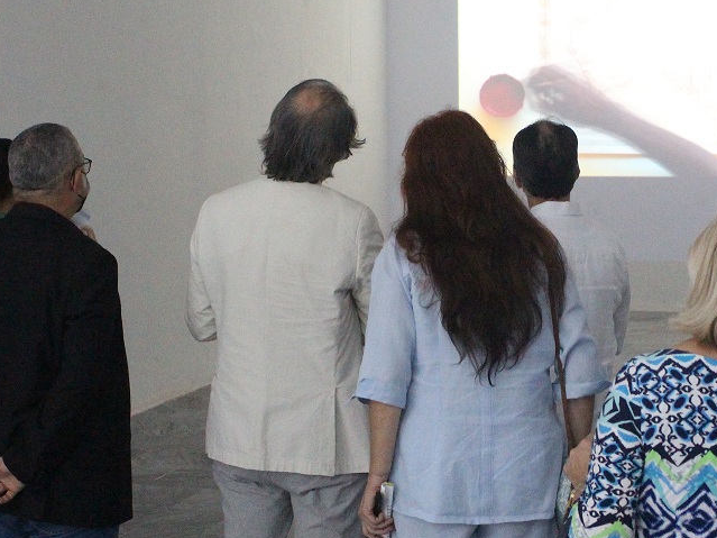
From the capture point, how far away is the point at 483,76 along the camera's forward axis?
33.7ft

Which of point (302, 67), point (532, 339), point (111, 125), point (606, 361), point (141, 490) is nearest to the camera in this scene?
point (532, 339)

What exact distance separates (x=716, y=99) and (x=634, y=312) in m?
1.69

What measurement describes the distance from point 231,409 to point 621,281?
915 millimetres

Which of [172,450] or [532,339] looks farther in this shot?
[172,450]

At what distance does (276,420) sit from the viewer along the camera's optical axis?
2.62m

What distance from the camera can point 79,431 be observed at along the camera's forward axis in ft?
8.38

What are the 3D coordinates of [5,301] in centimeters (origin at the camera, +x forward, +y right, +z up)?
(250, -65, -6)

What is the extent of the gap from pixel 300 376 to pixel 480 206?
2.06ft

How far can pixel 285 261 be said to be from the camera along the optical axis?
2.62 metres

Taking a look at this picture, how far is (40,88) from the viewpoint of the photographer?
18.9ft

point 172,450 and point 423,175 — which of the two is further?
point 172,450

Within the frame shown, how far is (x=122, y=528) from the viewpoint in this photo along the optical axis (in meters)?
4.68

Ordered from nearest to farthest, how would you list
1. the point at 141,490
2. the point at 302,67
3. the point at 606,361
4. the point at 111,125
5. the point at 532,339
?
the point at 532,339 → the point at 606,361 → the point at 141,490 → the point at 111,125 → the point at 302,67

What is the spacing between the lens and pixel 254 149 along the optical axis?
8.07m

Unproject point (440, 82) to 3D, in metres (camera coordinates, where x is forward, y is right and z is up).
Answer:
(10.38, 0.64, 1.45)

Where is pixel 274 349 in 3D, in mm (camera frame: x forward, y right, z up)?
(2634, -163, -156)

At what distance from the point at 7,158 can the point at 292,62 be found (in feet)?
19.0

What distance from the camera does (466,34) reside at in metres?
10.3

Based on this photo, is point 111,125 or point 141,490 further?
point 111,125

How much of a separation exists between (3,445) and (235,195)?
641 millimetres

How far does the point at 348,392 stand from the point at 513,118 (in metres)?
7.73

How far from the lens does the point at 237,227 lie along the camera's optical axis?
2653 millimetres
